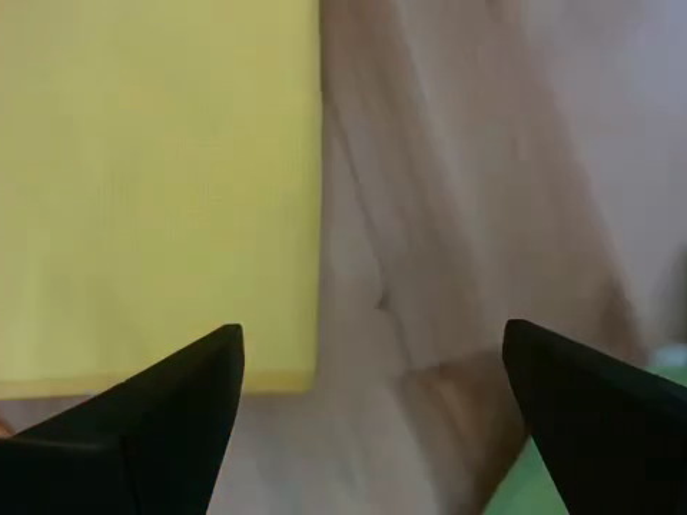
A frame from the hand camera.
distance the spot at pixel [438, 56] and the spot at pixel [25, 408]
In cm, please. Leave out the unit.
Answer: 18.8
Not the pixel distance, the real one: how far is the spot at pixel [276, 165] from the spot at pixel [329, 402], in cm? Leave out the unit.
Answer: 8.3
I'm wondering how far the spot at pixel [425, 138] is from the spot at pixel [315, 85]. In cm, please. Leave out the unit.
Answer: 4.4
